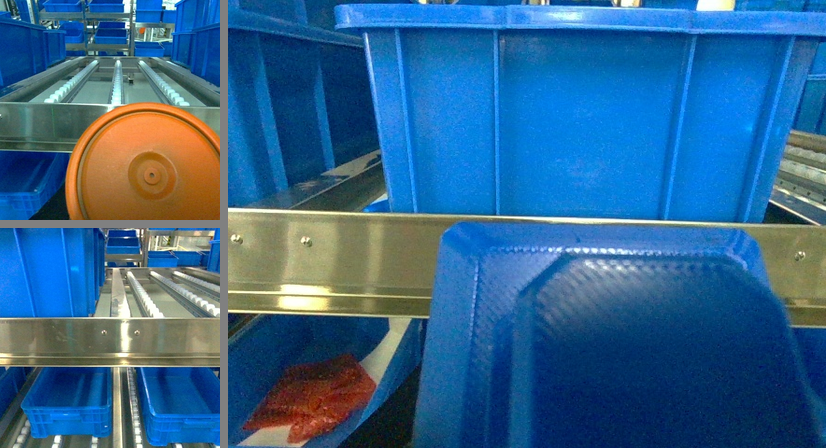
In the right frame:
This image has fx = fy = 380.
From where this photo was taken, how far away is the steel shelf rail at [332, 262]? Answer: Measured from the camera, the steel shelf rail at [332, 262] is 31.2cm away.
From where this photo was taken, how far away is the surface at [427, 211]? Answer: Measured from the camera, the surface at [427, 211] is 30.7cm away.
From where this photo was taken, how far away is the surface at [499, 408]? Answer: Measured from the camera, the surface at [499, 408] is 6.7cm away.
